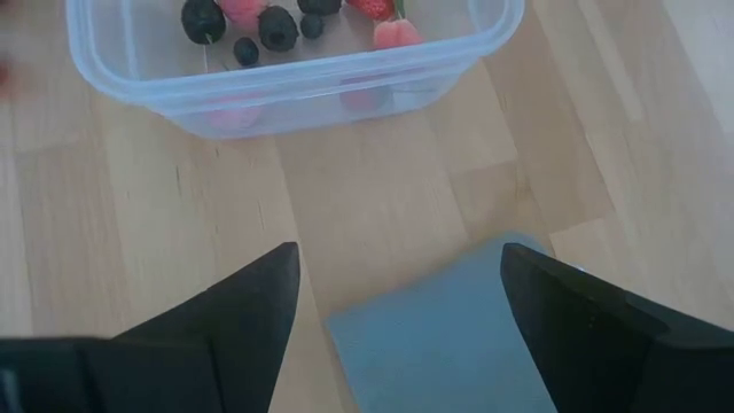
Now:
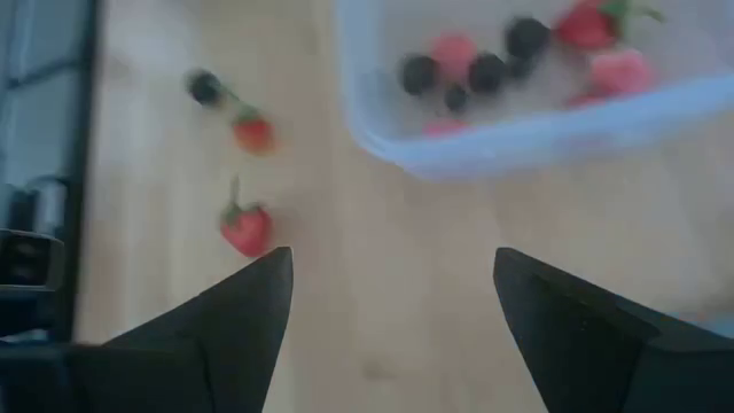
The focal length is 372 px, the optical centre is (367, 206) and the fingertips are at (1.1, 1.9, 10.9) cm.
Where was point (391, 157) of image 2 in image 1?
[139, 101]
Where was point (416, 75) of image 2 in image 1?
[200, 21]
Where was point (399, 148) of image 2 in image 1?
[148, 90]
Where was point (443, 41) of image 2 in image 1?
out of view
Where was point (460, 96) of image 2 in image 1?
[250, 51]
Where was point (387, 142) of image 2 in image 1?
[130, 83]
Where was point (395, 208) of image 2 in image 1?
[173, 169]
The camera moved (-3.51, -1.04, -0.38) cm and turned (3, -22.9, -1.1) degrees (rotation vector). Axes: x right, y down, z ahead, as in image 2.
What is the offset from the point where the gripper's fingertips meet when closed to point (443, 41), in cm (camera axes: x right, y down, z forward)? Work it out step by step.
Same point in image 1: out of view, so can't triangulate
Depth by eye ≈ 23.4 cm
Right of the camera = (x − centre x) × depth / focal length = (443 − 367) × 23.4 / 372 = 4.8 cm
Down from the camera = (y − centre y) × depth / focal length = (41 − 206) × 23.4 / 372 = -10.4 cm
Offset = (right, down, depth) − fingertips = (4.8, -10.4, 23.4) − (1.1, 1.9, 10.9) = (3.7, -12.3, 12.5) cm
Would closing now pinch that exact spot? no
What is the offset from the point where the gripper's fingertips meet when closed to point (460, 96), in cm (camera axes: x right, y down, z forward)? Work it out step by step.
Same point in image 1: (250, 51)
Lens distortion: small
Without the rotation = (250, 51) rotated by (-3, 22.9, 1.1) degrees = (406, 79)
Shift in x = 406 − 460 = -54 px
Pixels from centre = 406 − 367 = 39 px
Depth = (focal length × move right − pixels from centre × move ahead) / shift = (372 × (-3.51) − 39 × (-0.38)) / (-54) = (-1305.72 − (-14.82)) / (-54) = -1290.9 / (-54) = 23.9 cm
Right of the camera = (x − centre x) × depth / focal length = (460 − 367) × 23.9 / 372 = 6.0 cm
Down from the camera = (y − centre y) × depth / focal length = (96 − 206) × 23.9 / 372 = -7.1 cm
Offset = (right, down, depth) − fingertips = (6.0, -7.1, 23.9) − (1.1, 1.9, 10.9) = (4.9, -9.0, 13.0) cm
Would closing now pinch that exact spot? no
